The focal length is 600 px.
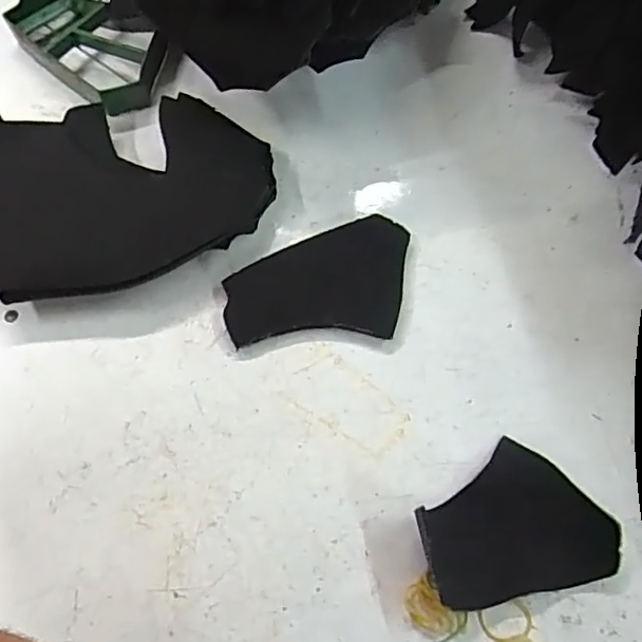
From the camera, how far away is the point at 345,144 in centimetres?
53.4

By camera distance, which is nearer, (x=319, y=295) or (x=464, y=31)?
(x=319, y=295)

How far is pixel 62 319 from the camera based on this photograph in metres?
0.467

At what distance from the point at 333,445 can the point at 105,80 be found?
418mm

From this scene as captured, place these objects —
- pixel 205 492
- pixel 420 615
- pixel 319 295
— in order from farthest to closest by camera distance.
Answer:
pixel 319 295 > pixel 205 492 > pixel 420 615

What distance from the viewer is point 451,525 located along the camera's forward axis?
1.276 feet

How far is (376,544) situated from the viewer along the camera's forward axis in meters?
0.391

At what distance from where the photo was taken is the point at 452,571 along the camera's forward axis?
1.221 feet

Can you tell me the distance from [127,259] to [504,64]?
0.380m

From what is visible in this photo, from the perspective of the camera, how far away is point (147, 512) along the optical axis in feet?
1.325

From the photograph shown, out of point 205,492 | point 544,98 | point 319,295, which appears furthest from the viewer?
point 544,98

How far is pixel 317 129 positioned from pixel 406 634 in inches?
16.02

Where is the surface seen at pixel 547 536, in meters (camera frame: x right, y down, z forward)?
(0.140, 0.134, 0.376)

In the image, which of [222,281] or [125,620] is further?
[222,281]

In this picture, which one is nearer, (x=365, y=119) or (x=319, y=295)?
(x=319, y=295)

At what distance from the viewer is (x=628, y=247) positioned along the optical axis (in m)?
0.469

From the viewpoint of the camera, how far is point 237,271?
0.473 metres

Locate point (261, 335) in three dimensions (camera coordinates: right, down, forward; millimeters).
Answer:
(-45, 11, 453)

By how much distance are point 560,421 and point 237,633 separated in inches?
9.99

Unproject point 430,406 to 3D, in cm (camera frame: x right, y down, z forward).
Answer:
(7.7, 6.0, 42.9)

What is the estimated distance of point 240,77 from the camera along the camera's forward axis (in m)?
0.469

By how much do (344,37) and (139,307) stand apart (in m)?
0.259

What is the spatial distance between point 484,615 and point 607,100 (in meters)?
0.413
